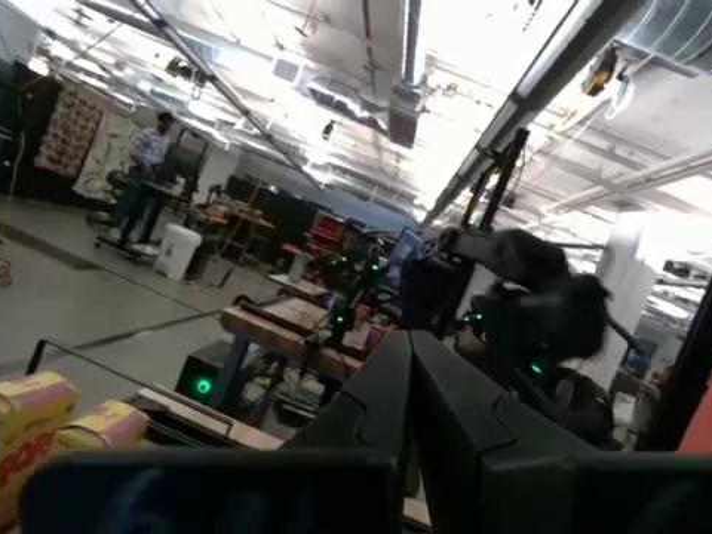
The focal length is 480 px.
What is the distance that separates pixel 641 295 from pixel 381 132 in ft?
10.430

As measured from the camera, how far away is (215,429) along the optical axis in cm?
78.8

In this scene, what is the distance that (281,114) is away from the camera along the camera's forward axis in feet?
17.787

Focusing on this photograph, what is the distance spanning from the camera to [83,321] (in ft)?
11.051

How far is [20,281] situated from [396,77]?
3540mm

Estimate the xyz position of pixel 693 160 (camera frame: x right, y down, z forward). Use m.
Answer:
(2.590, -0.814, 3.583)

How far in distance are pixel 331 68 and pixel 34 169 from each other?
3.343 metres

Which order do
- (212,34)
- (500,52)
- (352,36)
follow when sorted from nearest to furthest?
(500,52)
(352,36)
(212,34)

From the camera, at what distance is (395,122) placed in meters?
4.906

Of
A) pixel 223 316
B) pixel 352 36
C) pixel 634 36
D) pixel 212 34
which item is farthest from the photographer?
pixel 212 34

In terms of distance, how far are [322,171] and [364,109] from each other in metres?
0.829

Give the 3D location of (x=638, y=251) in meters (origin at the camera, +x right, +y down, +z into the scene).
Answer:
(2.873, -0.158, 4.773)

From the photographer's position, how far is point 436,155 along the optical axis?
17.154 feet

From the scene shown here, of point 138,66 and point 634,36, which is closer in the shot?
point 634,36

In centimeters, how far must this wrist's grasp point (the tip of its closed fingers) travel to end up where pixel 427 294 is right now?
66.6

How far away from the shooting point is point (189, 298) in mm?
4858

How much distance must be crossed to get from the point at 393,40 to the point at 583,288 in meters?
4.020

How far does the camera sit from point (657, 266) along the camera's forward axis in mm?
4730

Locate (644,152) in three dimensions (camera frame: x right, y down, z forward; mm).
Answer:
(2474, -986, 4025)

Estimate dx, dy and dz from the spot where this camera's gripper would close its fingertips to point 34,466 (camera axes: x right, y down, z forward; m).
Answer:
(-0.280, 0.146, 0.292)

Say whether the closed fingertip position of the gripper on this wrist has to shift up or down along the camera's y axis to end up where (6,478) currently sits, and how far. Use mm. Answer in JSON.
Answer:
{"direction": "down", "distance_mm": 143}

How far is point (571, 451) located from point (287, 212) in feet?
18.248

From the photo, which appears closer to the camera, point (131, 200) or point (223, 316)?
point (223, 316)

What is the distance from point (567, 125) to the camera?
388.4cm

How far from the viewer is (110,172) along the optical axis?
5286mm

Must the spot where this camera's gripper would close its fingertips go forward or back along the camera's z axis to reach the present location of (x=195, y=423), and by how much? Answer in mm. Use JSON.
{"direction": "forward", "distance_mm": 673}

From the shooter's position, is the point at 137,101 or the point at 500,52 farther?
the point at 137,101
